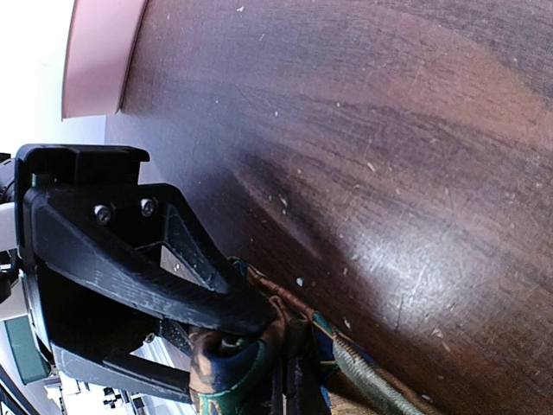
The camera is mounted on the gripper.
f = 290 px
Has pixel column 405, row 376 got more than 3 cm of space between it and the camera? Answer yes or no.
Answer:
Yes.
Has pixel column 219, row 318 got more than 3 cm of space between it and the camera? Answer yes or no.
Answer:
Yes.
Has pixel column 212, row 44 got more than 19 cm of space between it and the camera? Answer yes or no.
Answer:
No.
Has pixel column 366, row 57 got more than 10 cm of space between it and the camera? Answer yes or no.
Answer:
No.
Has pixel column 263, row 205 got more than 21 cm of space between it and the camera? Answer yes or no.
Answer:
No.
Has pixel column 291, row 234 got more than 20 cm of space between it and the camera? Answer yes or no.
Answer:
No.
